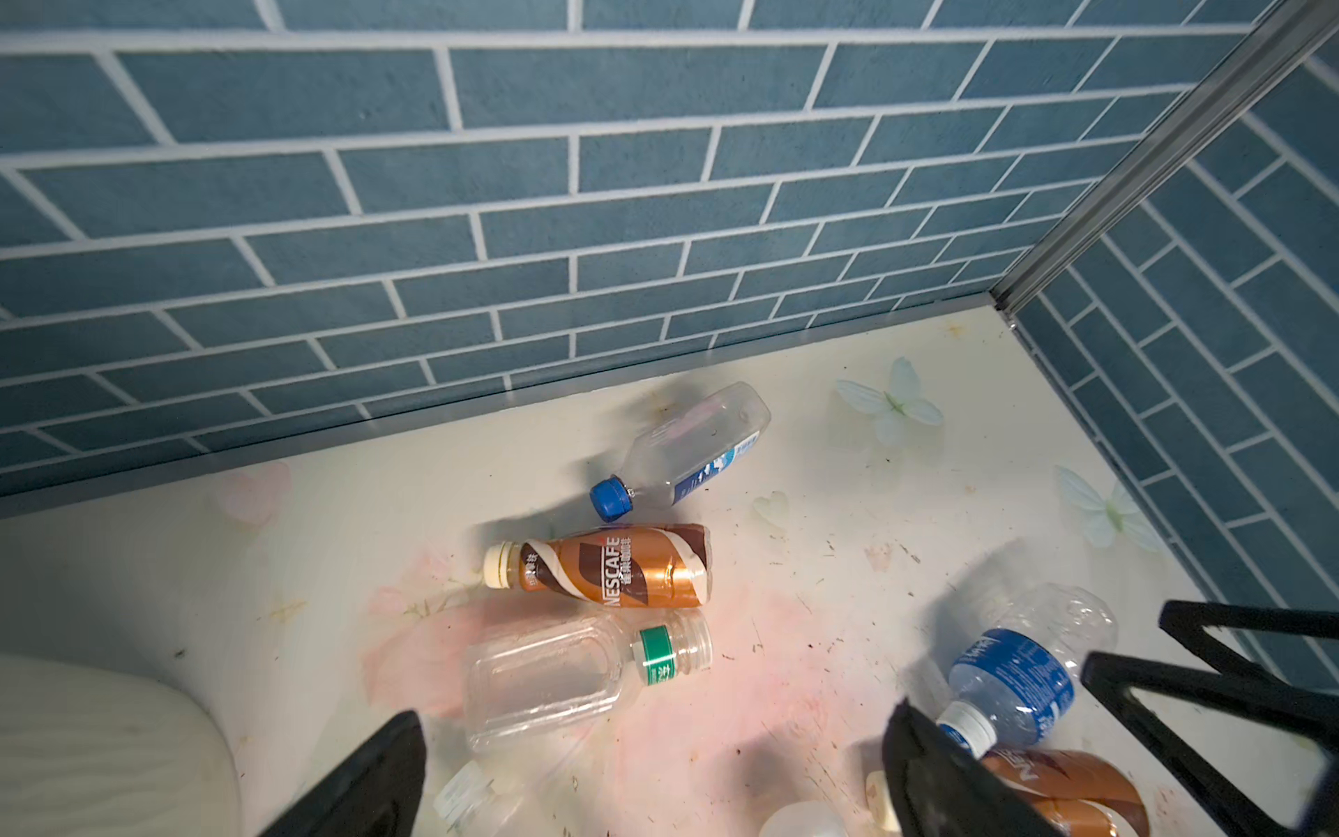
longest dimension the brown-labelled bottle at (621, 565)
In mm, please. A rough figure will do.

164

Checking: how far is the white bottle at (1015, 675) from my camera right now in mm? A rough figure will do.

334

